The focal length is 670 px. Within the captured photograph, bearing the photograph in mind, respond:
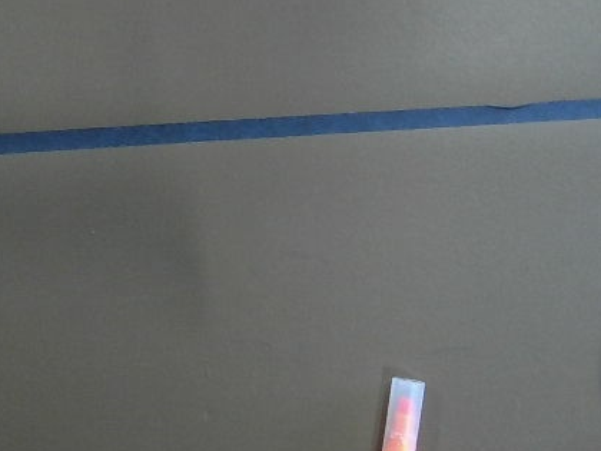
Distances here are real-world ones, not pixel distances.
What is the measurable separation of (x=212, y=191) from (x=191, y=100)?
4.6 centimetres

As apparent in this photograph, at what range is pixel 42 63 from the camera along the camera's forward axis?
332 millimetres

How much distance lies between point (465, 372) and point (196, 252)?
0.144m

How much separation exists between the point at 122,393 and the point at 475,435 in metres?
0.171

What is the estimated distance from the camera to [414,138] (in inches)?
13.14

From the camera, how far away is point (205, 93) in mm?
333

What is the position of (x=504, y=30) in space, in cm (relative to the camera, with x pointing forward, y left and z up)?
(34.1, -10.4, 9.9)

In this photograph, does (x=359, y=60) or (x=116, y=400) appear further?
(x=359, y=60)

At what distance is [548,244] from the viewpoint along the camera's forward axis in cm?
33.0

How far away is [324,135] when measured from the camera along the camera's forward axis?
0.333 meters

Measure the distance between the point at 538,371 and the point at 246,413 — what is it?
5.66 inches

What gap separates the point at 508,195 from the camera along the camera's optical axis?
0.332m

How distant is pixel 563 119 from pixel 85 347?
26.2 cm

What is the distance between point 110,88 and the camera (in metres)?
0.332

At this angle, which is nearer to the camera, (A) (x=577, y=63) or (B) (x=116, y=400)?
(B) (x=116, y=400)

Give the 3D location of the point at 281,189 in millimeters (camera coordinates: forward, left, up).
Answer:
(329, 10, 18)

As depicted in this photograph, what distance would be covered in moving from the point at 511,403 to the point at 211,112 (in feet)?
0.673

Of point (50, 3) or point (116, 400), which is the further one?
point (50, 3)

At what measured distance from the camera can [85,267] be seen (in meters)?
0.322

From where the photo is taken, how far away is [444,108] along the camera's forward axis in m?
0.336

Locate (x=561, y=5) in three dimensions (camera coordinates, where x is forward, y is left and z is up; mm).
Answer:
(343, -135, 114)
